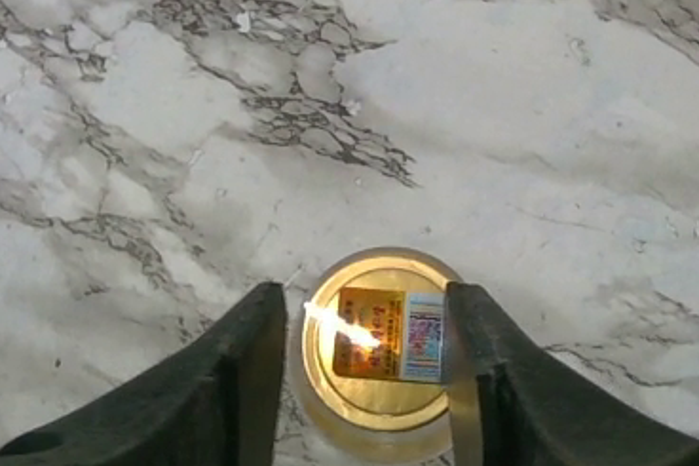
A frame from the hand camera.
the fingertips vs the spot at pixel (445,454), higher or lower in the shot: Higher.
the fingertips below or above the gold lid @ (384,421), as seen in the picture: Above.
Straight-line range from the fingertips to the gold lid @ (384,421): 3 centimetres.
